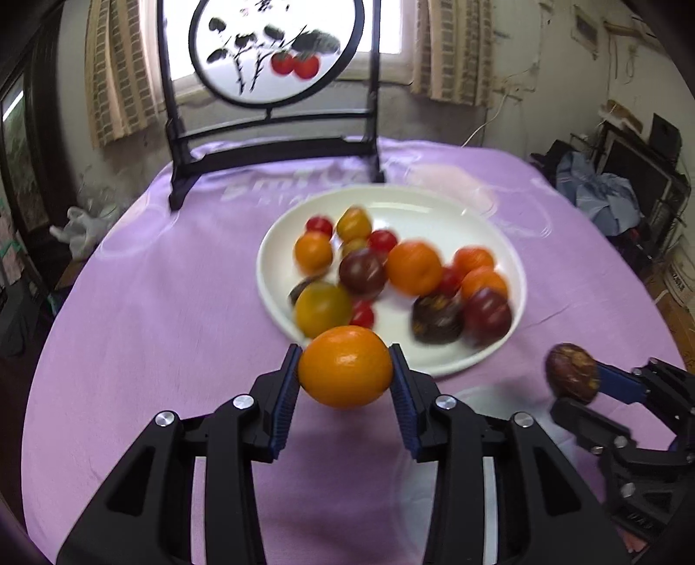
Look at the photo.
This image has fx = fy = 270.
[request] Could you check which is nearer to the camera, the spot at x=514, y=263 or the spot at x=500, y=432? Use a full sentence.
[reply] Between the spot at x=500, y=432 and the spot at x=514, y=263, the nearer to the camera turns out to be the spot at x=500, y=432.
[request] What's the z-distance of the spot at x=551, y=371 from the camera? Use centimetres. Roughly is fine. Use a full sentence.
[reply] The camera depth at the spot at x=551, y=371 is 11 cm.
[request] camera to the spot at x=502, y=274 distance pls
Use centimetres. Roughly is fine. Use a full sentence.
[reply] In camera coordinates, the spot at x=502, y=274 has a depth of 24 cm.
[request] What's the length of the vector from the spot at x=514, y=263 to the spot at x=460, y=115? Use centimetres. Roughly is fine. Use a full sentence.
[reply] Taking depth into account, the spot at x=514, y=263 and the spot at x=460, y=115 are 102 cm apart.
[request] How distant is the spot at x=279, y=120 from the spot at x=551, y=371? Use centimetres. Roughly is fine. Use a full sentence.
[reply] The spot at x=551, y=371 and the spot at x=279, y=120 sit about 46 cm from each other.
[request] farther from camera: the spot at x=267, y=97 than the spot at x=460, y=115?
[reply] No.
